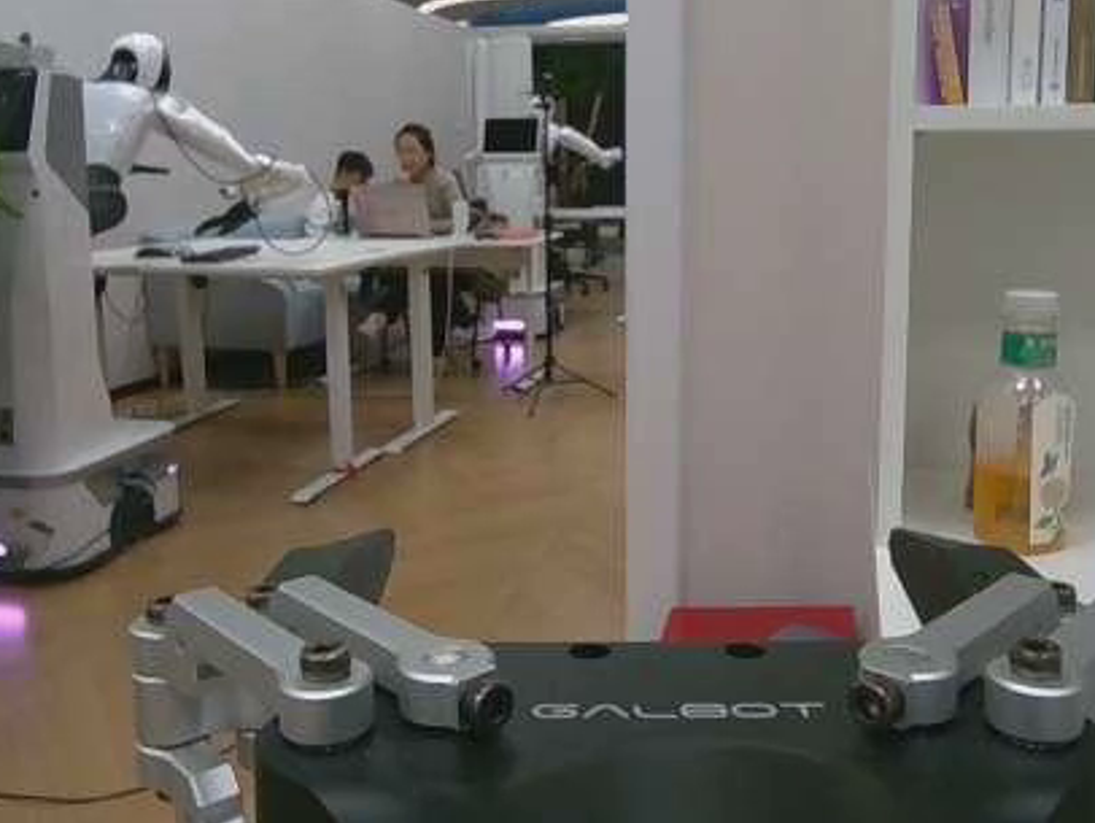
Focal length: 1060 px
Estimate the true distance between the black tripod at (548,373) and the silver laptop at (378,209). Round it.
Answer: 108 centimetres
